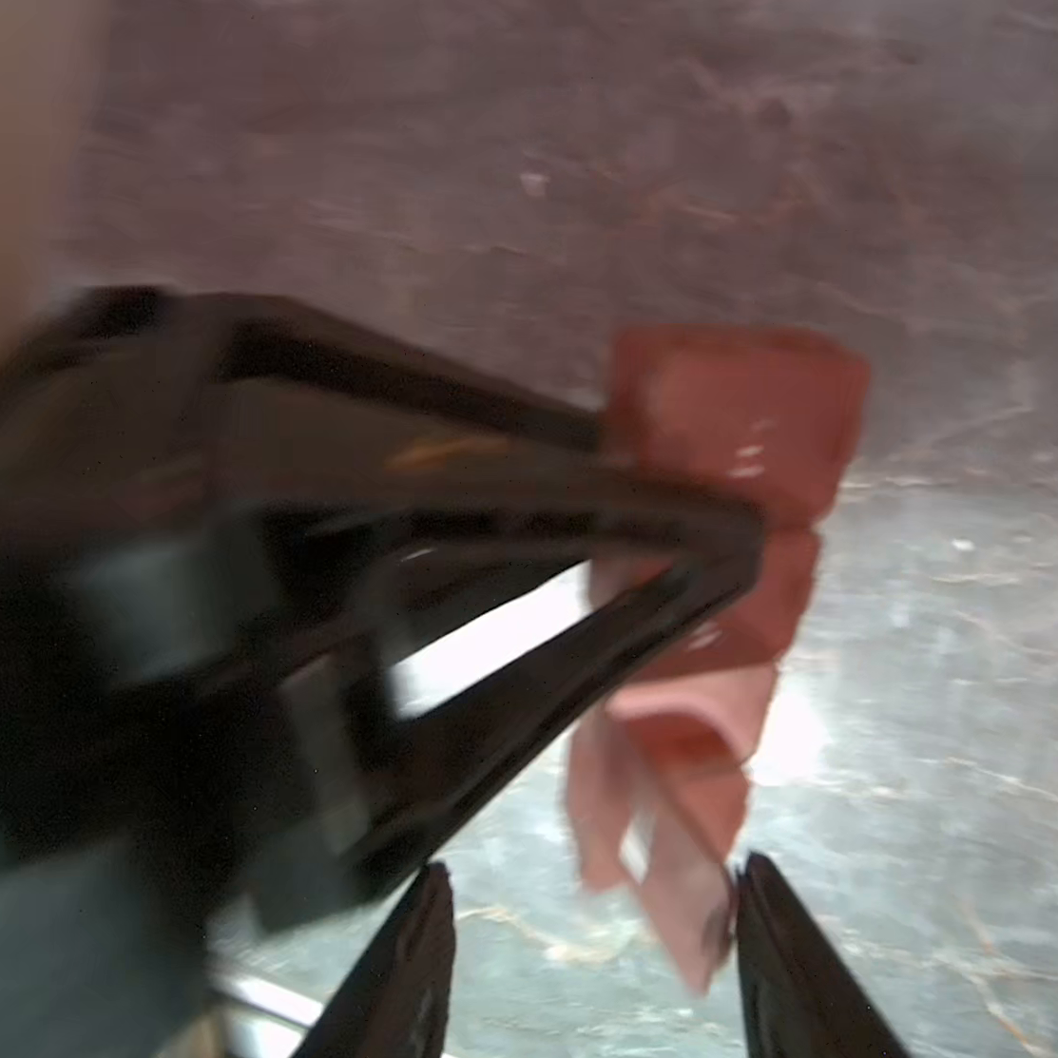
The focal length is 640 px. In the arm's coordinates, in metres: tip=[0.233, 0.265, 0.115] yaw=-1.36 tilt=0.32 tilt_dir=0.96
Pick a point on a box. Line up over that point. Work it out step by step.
Box: pixel (731, 426)
Spot straight below the gripper: (657, 629)
Error right in the image ≈ 0.018 m
Error up in the image ≈ 0.064 m
Image right, in the arm's axes = (cos(yaw), sin(yaw)) = (cos(-1.36), sin(-1.36)) = (0.209, -0.978)
Image up, in the arm's axes = (-sin(yaw), cos(yaw)) = (0.978, 0.209)
Move = error right · image right + error up · image up = 0.018 · (0.209, -0.978) + 0.064 · (0.978, 0.209) = (0.066, -0.004) m
New position = tip + move = (0.233, 0.265) + (0.066, -0.004) = (0.299, 0.261) m
Length of the move = √(0.066² + (-0.004)²) = 0.066 m
Already lined up (within 0.02 m)? 0.066 ≥ 0.02, so no
